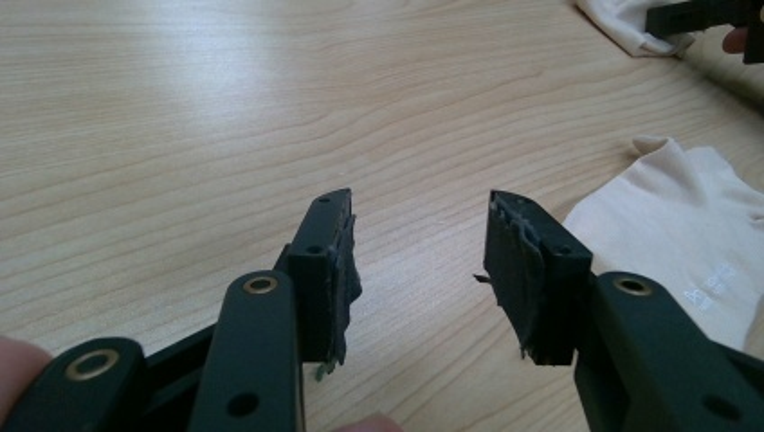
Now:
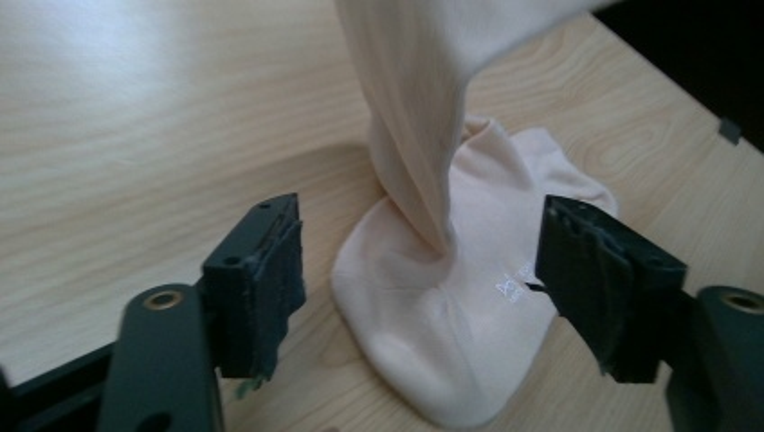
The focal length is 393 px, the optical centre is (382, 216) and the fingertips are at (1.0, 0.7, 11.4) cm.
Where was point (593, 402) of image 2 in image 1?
out of view
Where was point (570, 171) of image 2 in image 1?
[744, 189]
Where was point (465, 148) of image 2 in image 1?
[639, 164]
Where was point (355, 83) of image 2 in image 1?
[514, 103]
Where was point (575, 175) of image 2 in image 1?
[752, 193]
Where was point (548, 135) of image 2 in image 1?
[716, 153]
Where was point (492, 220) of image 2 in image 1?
[671, 232]
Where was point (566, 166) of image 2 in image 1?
[739, 184]
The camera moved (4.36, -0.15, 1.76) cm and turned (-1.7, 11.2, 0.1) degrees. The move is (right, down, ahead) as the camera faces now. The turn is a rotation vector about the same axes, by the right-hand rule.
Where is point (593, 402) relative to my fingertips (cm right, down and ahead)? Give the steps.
Match in image 1: out of view, so can't triangulate
Depth by eye ≈ 15.2 cm
Right of the camera ≈ 8.3 cm
Down from the camera ≈ 7.3 cm
From the fingertips = (right, down, depth) − fingertips = (8.3, 7.3, 15.2) − (1.0, 0.7, 11.4) = (7.3, 6.6, 3.8) cm
Would the fingertips close on that exact spot? no
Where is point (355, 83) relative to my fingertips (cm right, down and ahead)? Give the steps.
Match in image 1: (514, 103)
Lens distortion: small
Corrected for the turn = (514, 103) rotated by (1.7, -11.2, -0.1) degrees = (433, 95)
Disparity in x = 433 − 355 = 78 px
Pixels from centre = 433 − 382 = 51 px
Depth = (focal length × move right − pixels from centre × move ahead) ÷ disparity = (393 × 4.36 − 51 × 1.76) ÷ 78 = (1713.48 − 89.76) ÷ 78 = 1623.72 ÷ 78 = 20.8 cm
Right of the camera = (x − centre x) × depth ÷ focal length = (355 − 382) × 20.8 ÷ 393 = -1.4 cm
Down from the camera = (y − centre y) × depth ÷ focal length = (83 − 216) × 20.8 ÷ 393 = -7.0 cm
From the fingertips = (right, down, depth) − fingertips = (-1.4, -7.0, 20.8) − (1.0, 0.7, 11.4) = (-2.4, -7.7, 9.4) cm
Would the fingertips close on that exact spot? no
